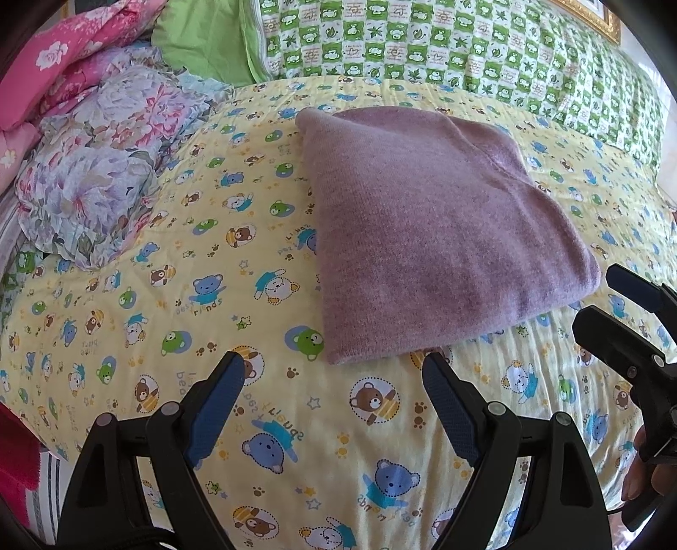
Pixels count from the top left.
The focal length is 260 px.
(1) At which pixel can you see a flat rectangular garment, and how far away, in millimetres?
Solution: column 431, row 237, 150 mm
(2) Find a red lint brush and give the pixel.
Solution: I can't see the red lint brush here.
